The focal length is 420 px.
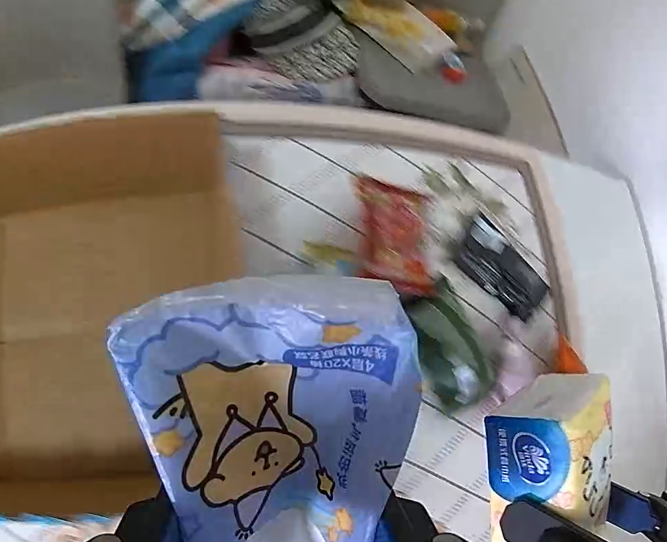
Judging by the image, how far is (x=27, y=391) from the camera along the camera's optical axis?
257 mm

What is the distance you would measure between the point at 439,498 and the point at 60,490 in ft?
1.067

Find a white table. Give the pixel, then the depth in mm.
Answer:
(607, 271), 518 mm

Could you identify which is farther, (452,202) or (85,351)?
(452,202)

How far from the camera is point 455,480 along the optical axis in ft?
1.165

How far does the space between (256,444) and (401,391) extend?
0.109 ft

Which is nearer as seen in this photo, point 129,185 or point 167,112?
point 167,112

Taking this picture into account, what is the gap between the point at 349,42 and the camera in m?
0.869

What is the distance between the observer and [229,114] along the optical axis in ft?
1.277

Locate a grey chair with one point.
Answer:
[16, 3]

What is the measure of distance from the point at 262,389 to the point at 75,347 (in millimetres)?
273

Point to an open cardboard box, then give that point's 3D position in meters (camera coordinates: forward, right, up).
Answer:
(30, 326), at (0.273, -0.241, -0.035)

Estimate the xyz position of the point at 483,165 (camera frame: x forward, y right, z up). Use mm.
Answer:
(481, 183, 132)

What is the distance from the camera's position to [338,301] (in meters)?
0.085

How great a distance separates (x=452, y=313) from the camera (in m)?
0.367

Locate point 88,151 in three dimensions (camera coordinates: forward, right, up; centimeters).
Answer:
(26.1, -17.1, 9.5)

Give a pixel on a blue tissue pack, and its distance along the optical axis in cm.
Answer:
(270,436), 8.4 cm

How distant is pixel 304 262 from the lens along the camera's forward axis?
0.369 metres

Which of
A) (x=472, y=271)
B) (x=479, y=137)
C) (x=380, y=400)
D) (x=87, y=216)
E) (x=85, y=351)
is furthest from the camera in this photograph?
(x=479, y=137)

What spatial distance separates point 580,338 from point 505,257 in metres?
0.157

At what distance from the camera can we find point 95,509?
0.176 m
